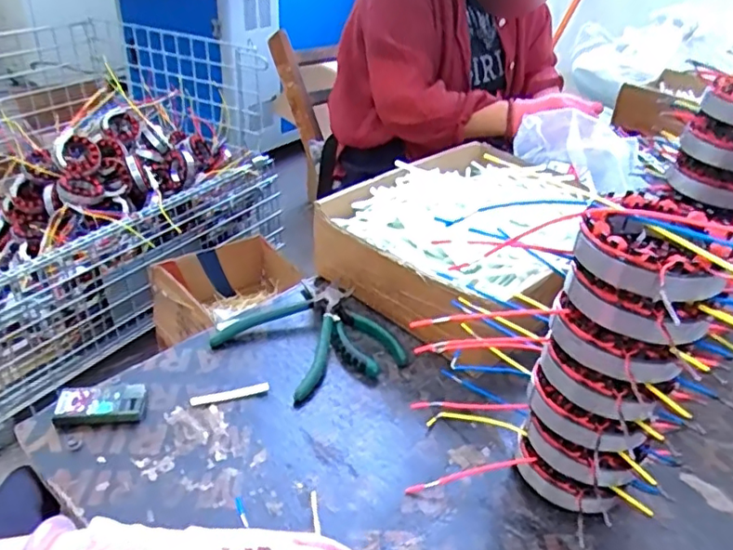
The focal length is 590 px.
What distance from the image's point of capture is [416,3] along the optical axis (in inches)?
36.31

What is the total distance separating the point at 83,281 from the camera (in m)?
1.124

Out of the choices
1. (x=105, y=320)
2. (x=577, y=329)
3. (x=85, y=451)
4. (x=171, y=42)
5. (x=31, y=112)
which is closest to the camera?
(x=577, y=329)

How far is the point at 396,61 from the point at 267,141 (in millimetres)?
1323

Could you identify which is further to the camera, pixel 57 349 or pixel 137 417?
pixel 57 349

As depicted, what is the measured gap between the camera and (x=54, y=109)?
5.170 ft

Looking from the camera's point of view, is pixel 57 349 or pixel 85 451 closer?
pixel 85 451

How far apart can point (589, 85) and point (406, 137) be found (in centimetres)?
71.3

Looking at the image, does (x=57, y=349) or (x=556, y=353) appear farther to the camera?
(x=57, y=349)

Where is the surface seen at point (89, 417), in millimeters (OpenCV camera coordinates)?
(-226, 116, 477)

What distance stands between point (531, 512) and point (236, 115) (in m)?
1.238

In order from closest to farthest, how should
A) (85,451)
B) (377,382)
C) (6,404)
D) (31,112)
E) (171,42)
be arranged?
(85,451)
(377,382)
(6,404)
(171,42)
(31,112)

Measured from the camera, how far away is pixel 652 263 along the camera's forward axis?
0.316m

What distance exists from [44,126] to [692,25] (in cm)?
164.2

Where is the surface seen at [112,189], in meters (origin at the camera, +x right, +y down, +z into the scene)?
(-0.557, -0.189, 1.286)

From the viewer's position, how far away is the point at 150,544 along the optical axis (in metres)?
0.311

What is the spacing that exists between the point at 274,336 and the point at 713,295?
0.393m

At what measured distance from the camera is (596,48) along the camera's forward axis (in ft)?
4.811

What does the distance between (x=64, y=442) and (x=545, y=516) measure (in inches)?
14.89

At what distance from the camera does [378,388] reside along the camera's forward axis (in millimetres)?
536

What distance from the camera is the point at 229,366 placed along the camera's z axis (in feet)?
1.769

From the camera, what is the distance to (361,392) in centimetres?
52.9

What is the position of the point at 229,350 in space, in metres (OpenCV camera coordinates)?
(-0.131, 0.073, 0.562)
